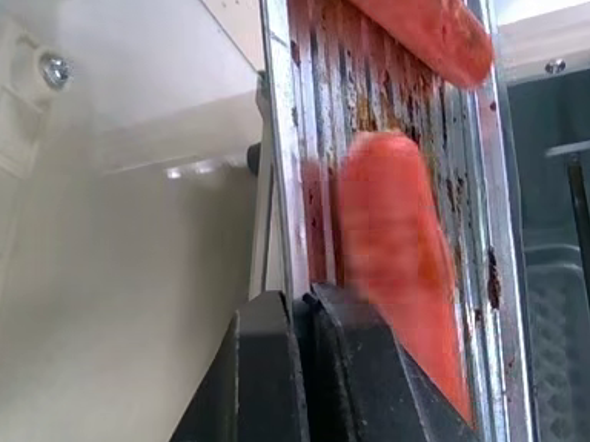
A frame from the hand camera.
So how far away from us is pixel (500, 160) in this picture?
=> 7.9 inches
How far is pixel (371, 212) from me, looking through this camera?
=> 4.6 inches
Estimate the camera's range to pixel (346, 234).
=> 4.7 inches
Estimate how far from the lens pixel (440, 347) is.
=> 4.6 inches
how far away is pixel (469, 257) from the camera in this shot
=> 6.8 inches
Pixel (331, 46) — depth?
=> 5.3 inches
